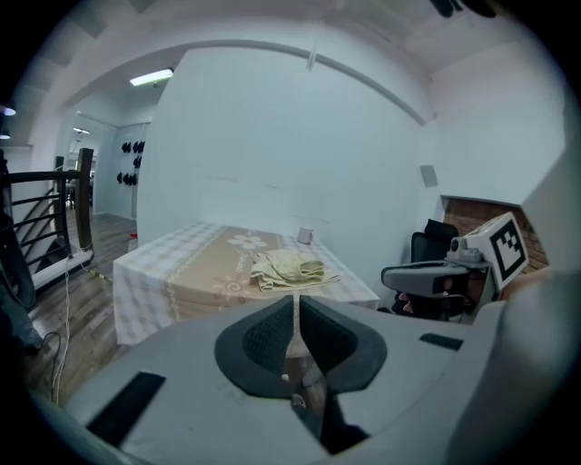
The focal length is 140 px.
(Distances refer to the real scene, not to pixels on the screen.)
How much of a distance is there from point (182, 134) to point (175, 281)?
3.022ft

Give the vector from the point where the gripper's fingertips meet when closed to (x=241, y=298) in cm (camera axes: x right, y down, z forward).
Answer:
(-12.5, 9.9, 16.9)

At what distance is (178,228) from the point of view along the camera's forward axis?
29.82 inches

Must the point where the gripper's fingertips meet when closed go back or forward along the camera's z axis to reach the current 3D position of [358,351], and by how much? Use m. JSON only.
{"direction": "back", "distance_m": 0.069}

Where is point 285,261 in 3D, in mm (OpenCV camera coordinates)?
(-21, 87, 385)

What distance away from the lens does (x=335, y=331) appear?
0.210 feet

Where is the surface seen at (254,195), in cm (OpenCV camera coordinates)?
(-23.3, -21.3, 80.0)

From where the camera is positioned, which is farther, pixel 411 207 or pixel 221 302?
pixel 411 207

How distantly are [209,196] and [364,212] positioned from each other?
1068 millimetres

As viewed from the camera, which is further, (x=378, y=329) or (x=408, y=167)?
(x=408, y=167)

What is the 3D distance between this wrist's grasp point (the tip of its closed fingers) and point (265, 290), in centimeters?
24.4

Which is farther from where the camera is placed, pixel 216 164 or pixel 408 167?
pixel 408 167

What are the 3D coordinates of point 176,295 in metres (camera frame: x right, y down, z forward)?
(-0.275, 0.154, 0.248)

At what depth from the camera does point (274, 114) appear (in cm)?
69.4

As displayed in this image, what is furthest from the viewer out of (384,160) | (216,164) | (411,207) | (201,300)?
(411,207)

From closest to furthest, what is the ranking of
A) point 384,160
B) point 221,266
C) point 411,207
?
1. point 221,266
2. point 384,160
3. point 411,207

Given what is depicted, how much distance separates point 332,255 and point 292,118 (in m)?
0.860

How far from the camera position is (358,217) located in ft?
3.111

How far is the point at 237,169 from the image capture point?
745 mm

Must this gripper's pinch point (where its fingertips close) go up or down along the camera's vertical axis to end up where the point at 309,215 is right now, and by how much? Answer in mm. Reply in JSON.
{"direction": "up", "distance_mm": 151}

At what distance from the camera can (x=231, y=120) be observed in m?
0.661

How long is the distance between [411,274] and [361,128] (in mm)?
1094

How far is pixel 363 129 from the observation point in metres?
0.796

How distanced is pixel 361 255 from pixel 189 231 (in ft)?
3.854

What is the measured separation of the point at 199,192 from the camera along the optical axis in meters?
0.736

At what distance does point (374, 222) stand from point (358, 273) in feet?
1.462

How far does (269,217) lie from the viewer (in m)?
0.845
